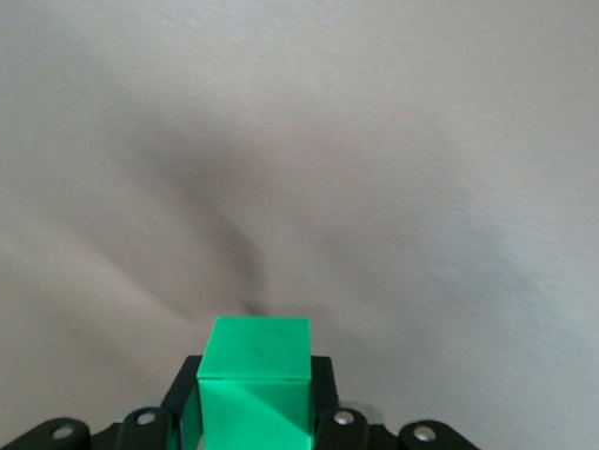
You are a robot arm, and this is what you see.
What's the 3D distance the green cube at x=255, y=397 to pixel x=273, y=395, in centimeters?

0.5

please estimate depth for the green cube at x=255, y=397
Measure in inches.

5.2

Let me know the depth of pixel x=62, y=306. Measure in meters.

0.203

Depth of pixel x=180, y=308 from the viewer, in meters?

0.204

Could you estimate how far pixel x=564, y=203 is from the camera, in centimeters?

19.0

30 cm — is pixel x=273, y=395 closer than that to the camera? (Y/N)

Y.

